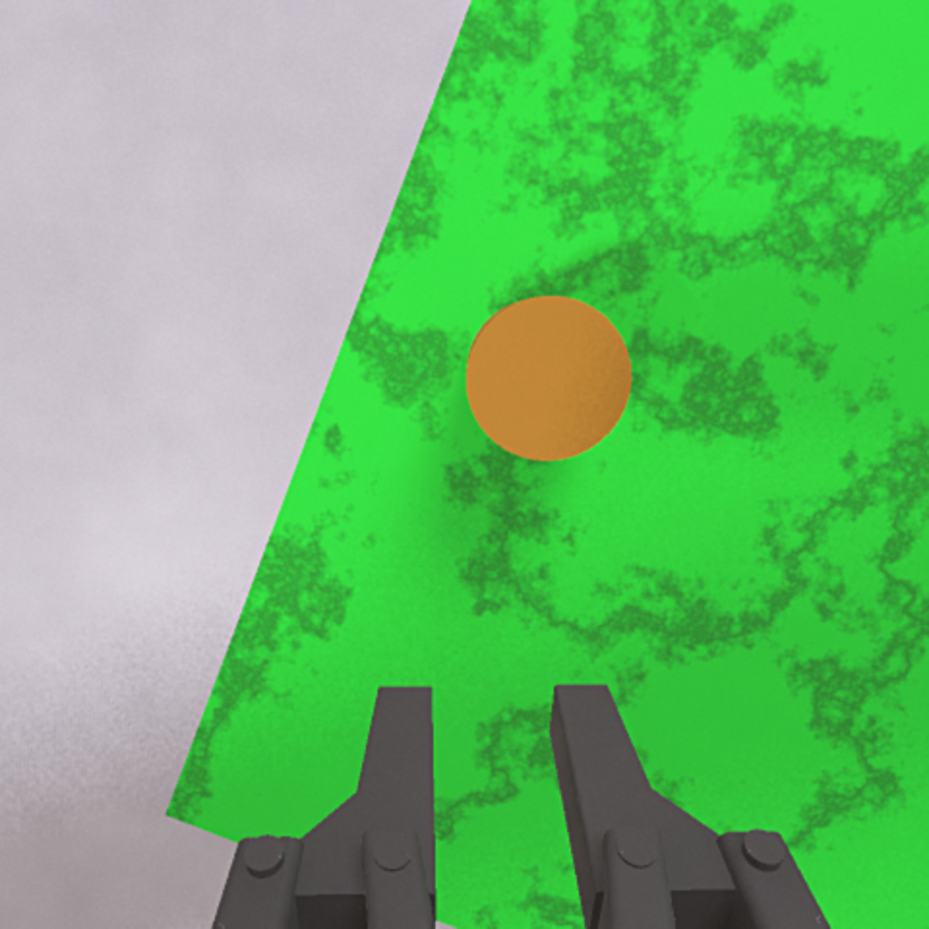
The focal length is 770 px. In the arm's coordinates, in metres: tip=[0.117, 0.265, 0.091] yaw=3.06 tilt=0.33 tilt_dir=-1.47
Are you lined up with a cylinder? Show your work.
Cylinder: pixel (548, 378)
Spot straight below the gripper: (481, 512)
Error right in the picture: about 0.015 m
Error up in the picture: about 0.044 m
Picture right, in the arm's axes = (cos(yaw), sin(yaw)) = (cos(3.06), sin(3.06)) = (-0.997, 0.082)
Picture up, in the arm's axes = (-sin(yaw), cos(yaw)) = (-0.082, -0.997)
Move = error right * picture right + error up * picture up = 0.015 * (-0.997, 0.082) + 0.044 * (-0.082, -0.997) = (-0.019, -0.043) m
New position = tip + move = (0.117, 0.265) + (-0.019, -0.043) = (0.098, 0.222) m
Length of the move = sqrt((-0.019)^2 + (-0.043)^2) = 0.047 m
Lined up (within 0.02 m)? 0.047 >= 0.02, so no
